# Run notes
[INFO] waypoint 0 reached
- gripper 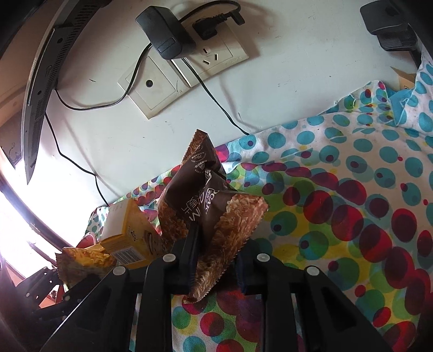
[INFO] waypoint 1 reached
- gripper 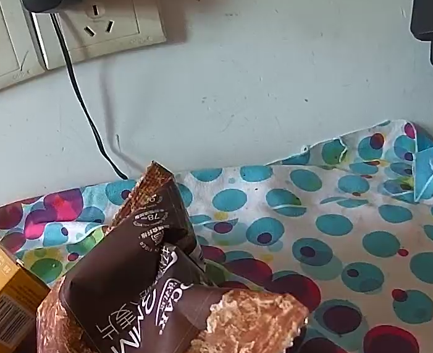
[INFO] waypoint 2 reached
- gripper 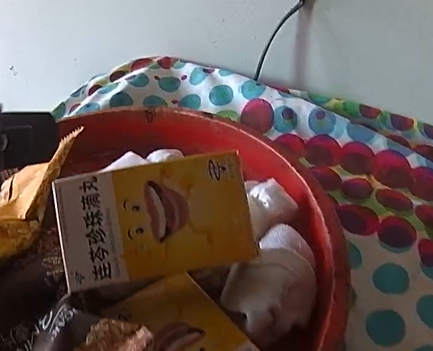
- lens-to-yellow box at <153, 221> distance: 17.6cm.
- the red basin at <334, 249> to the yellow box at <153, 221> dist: 9.5cm.
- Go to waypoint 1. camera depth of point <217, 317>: 9.5cm.
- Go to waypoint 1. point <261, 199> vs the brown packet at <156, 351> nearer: The brown packet at <156, 351>.
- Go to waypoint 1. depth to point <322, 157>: 31.6cm.
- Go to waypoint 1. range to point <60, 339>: 12.3cm.
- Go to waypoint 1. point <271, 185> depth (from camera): 27.8cm.
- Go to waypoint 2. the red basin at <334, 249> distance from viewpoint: 20.3cm.
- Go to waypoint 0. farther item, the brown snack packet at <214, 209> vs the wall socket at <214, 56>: The wall socket.
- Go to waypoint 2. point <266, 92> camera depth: 37.1cm.
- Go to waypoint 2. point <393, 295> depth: 22.2cm.
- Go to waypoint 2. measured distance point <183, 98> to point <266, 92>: 8.8cm.
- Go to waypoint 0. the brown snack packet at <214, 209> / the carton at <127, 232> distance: 7.0cm.
